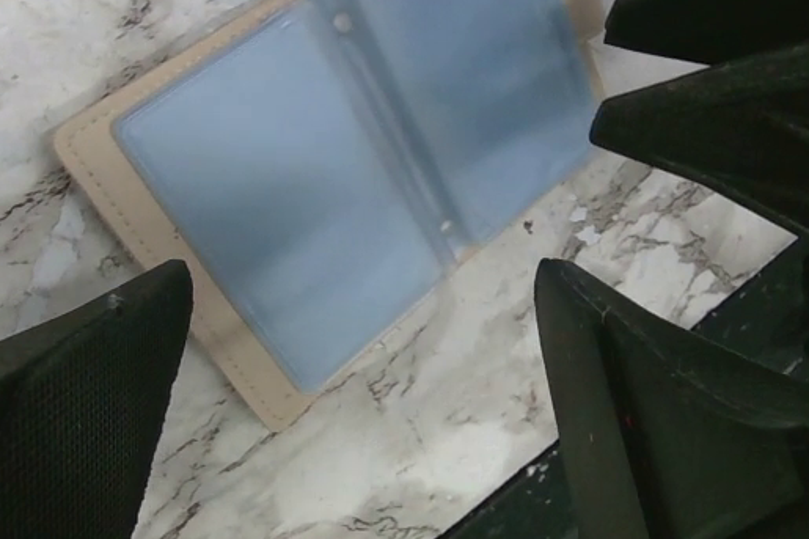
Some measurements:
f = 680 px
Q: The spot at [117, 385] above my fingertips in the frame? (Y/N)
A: N
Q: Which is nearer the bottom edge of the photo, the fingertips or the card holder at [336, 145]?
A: the fingertips
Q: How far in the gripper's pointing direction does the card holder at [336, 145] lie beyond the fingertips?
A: 4.9 cm
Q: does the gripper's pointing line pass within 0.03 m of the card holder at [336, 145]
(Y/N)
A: Y
